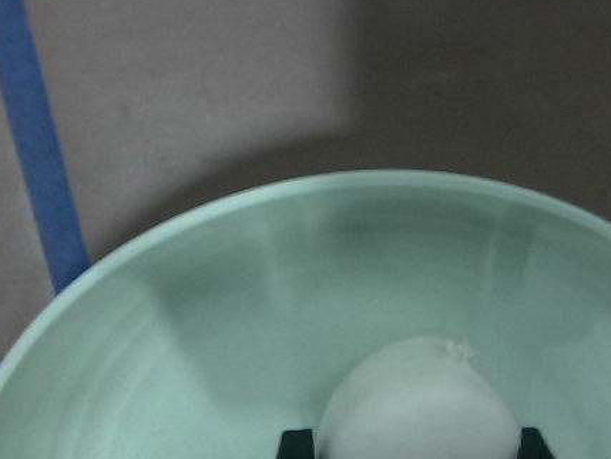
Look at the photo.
Input: What is the distance between the camera and point (x=289, y=70)? Answer in cm.
Output: 15.3 cm
Input: What's the distance from my viewpoint to point (x=462, y=342)? Answer in cm.
Output: 16.2 cm
Input: Say the depth of point (x=110, y=369). Answer in cm.
Output: 16.4 cm
